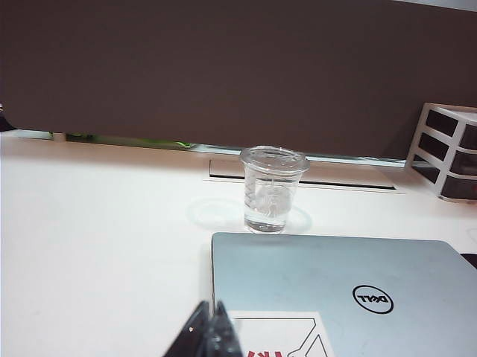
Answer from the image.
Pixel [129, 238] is 0.0 cm above the table.
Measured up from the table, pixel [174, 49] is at 20.4 cm.
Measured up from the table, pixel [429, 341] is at 1.9 cm.
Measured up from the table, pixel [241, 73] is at 17.5 cm.
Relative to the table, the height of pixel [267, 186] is 7.5 cm.
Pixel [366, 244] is 2.0 cm above the table.
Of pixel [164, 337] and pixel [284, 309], pixel [164, 337] is lower.
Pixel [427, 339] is 1.9 cm above the table.
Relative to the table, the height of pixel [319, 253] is 2.0 cm.
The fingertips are 17.9 cm off the table.
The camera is 25.2 cm above the table.
